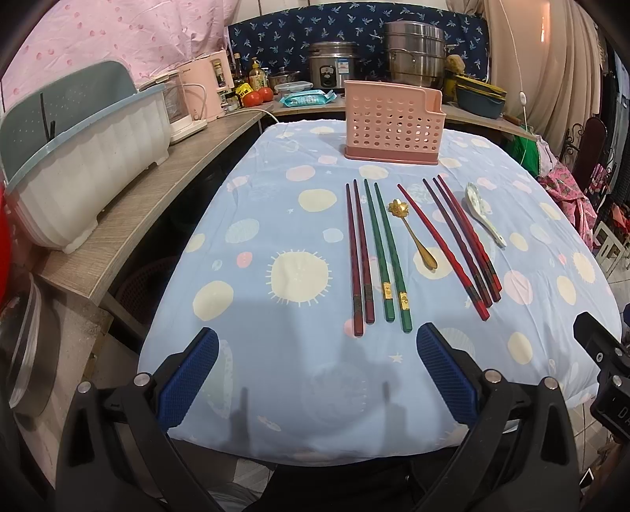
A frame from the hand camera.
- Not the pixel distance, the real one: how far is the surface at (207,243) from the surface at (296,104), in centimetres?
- Close to 69.6 centimetres.
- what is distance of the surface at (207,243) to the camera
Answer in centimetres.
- It's about 29.5 centimetres away.
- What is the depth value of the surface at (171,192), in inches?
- Close to 12.8 inches.
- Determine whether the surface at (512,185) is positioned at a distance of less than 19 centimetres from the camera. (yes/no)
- no
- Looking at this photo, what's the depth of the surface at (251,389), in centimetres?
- Looks like 17.1 centimetres.
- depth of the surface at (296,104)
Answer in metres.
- Somewhere near 0.747 metres.
